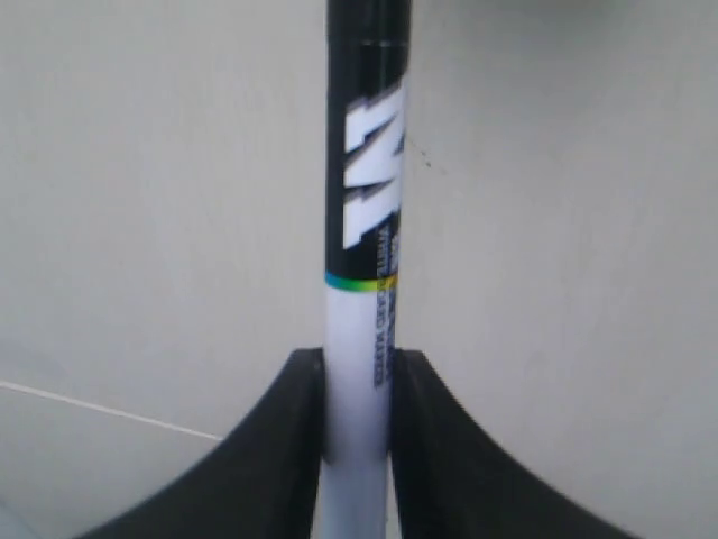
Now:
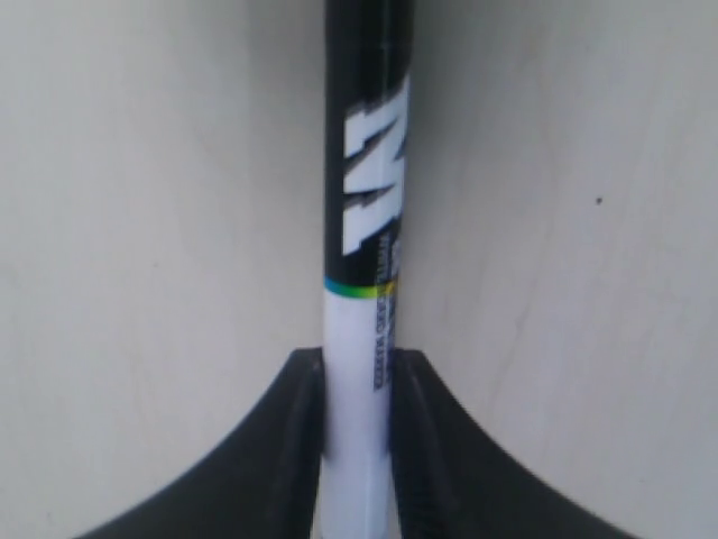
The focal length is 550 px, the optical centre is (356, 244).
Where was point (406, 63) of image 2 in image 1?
moved
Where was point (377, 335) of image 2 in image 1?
moved
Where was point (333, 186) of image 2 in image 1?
moved
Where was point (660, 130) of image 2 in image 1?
out of view
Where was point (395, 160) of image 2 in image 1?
moved
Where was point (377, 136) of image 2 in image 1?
moved
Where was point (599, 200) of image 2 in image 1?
out of view
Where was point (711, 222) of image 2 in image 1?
out of view
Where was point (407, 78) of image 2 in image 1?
moved
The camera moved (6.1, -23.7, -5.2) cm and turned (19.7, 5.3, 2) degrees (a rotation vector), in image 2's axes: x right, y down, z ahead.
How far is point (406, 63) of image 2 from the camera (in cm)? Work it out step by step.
In image 1: it moved, so can't triangulate
Depth: about 8.3 cm
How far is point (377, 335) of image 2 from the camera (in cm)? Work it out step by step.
In image 1: it moved, so can't triangulate
Depth: about 9.7 cm
